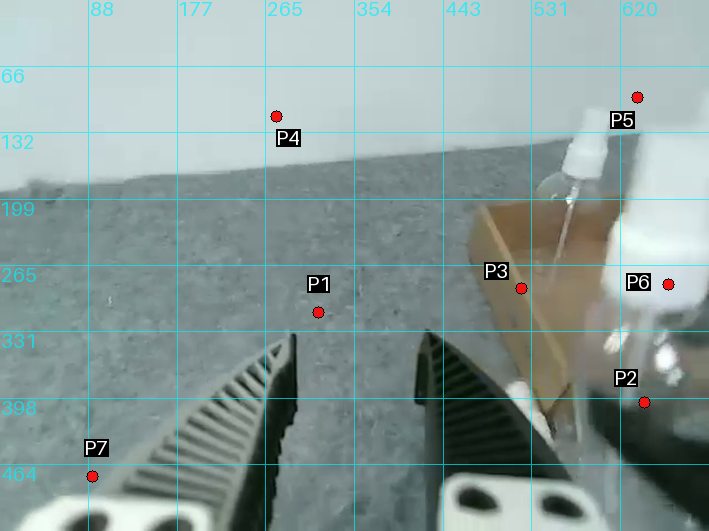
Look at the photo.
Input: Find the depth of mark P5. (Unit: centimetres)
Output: roughly 52.1 cm
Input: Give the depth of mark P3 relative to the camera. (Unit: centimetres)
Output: roughly 32.0 cm
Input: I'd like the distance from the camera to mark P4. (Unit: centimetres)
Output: roughly 46.8 cm
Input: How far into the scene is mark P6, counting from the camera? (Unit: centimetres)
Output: roughly 12.0 cm
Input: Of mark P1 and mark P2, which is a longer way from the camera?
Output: mark P1
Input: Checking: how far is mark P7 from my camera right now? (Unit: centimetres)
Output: roughly 28.9 cm
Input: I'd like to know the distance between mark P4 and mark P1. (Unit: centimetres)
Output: roughly 20.4 cm
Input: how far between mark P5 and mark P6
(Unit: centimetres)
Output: roughly 49.1 cm
